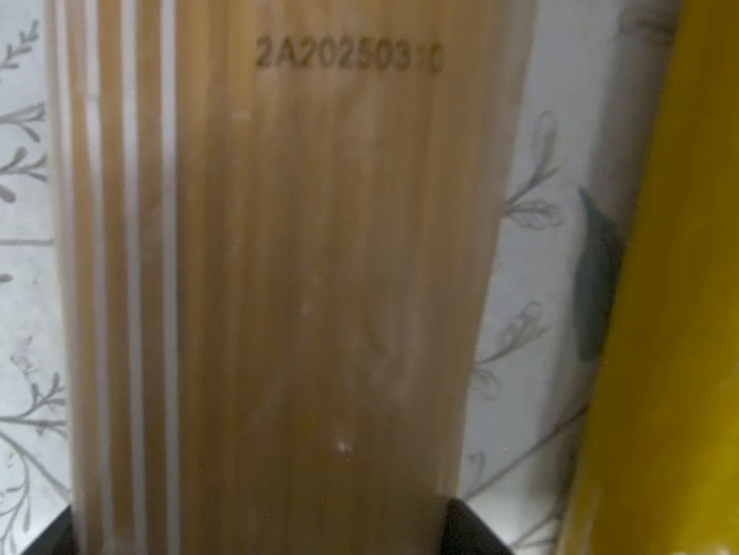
Say how far the surface at column 637, row 303 is from the surface at column 666, row 14. Answer in m.
Answer:
0.053 m.
Estimate the distance from the camera to the surface at column 637, row 303. Answer in m.
Answer:
0.098 m.
The surface at column 26, row 163 from the surface at column 461, row 528, distance in m?
Answer:
0.111 m.
Distance of the surface at column 688, row 99 relative to the surface at column 506, row 267 in m?
Answer:
0.039 m.
Tell me the distance from the viewpoint to the surface at column 506, row 267. Answer in m.
Answer:
0.105 m.
